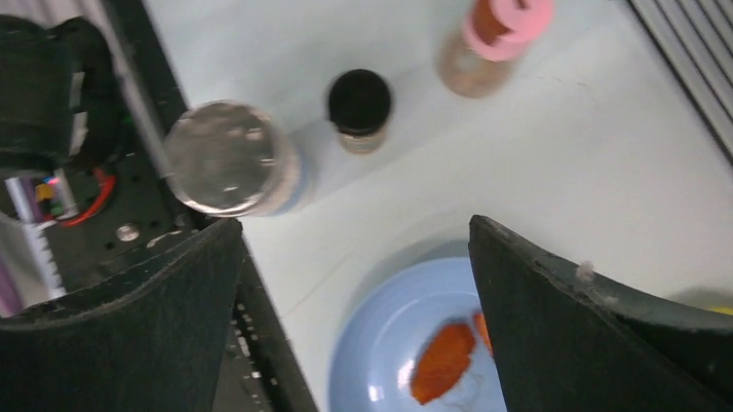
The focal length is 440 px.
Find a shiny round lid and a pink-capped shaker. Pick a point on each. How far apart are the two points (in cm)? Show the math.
Shiny round lid: pixel (221, 141), depth: about 21.6 cm
Pink-capped shaker: pixel (508, 17), depth: about 26.0 cm
Offset in the image plane: about 17.4 cm
Depth offset = 26.0 - 21.6 = 4.4 cm
Distance = sqrt(offset in the image plane^2 + depth offset^2) = sqrt(17.4^2 + 4.4^2) = 17.9 cm
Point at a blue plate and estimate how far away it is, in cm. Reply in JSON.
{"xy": [427, 299], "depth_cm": 34.8}
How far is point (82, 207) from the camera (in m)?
0.355
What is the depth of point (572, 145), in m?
0.358
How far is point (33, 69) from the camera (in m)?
0.240
